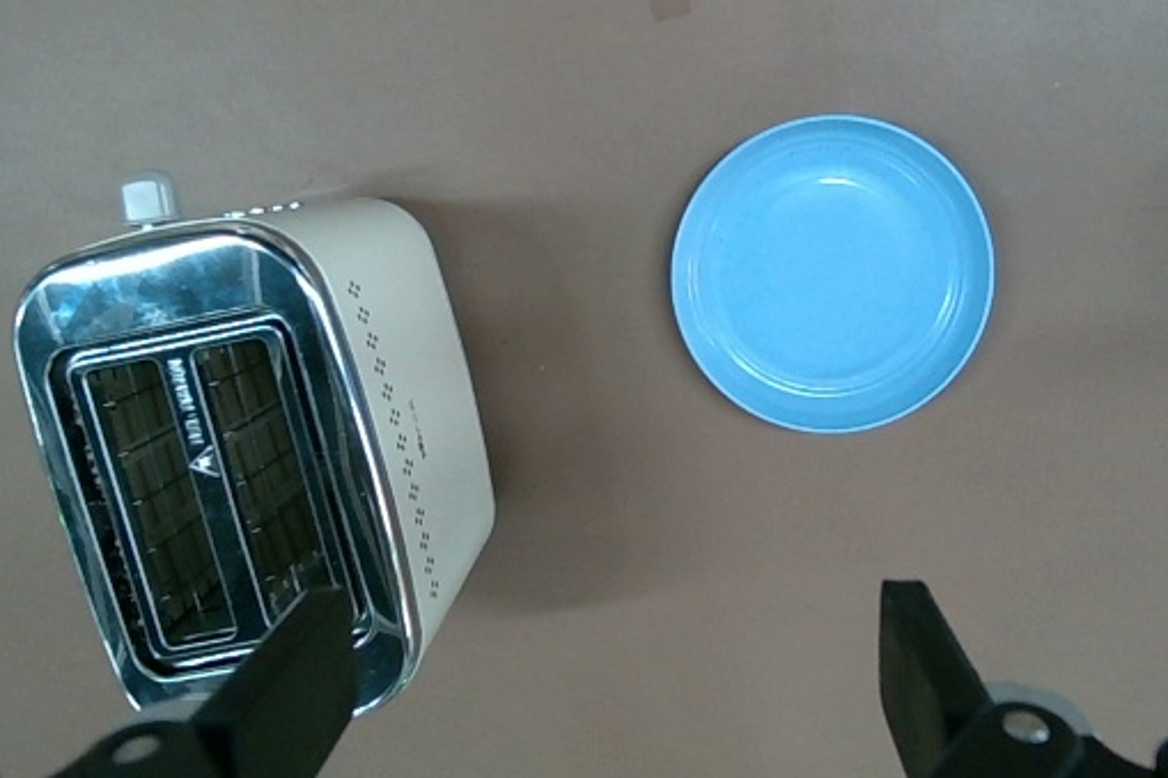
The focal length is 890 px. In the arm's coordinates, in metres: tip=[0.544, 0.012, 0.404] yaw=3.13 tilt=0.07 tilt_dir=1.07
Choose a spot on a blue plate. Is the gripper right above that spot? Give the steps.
Blue plate: at (834, 251)
Where the gripper would land: (685, 269)
Gap right in the picture ~ 0.093 m
Gap up in the picture ~ 0.009 m
Picture right, in the arm's axes = (cos(yaw), sin(yaw)) = (cos(3.13), sin(3.13)) = (-1.000, 0.012)
Picture up, in the arm's axes = (-sin(yaw), cos(yaw)) = (-0.012, -1.000)
Move = gap right * picture right + gap up * picture up = 0.093 * (-1.000, 0.012) + 0.009 * (-0.012, -1.000) = (-0.093, -0.008) m
New position = tip + move = (0.544, 0.012) + (-0.093, -0.008) = (0.451, 0.004) m
Distance to move = sqrt((-0.093)**2 + (-0.008)**2) = 0.093 m
Lined up (within 0.02 m)? 0.093 >= 0.02, so no
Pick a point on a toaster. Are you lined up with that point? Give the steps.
Toaster: at (246, 377)
Where the gripper would land: (685, 269)
Gap right in the picture ~ -0.201 m
Gap up in the picture ~ -0.024 m
Picture right, in the arm's axes = (cos(yaw), sin(yaw)) = (cos(3.13), sin(3.13)) = (-1.000, 0.012)
Picture up, in the arm's axes = (-sin(yaw), cos(yaw)) = (-0.012, -1.000)
Move = gap right * picture right + gap up * picture up = -0.201 * (-1.000, 0.012) + (-0.024) * (-0.012, -1.000) = (0.201, 0.022) m
New position = tip + move = (0.544, 0.012) + (0.201, 0.022) = (0.745, 0.034) m
Distance to move = sqrt(0.201**2 + 0.022**2) = 0.202 m
Lined up (within 0.02 m)? 0.202 >= 0.02, so no
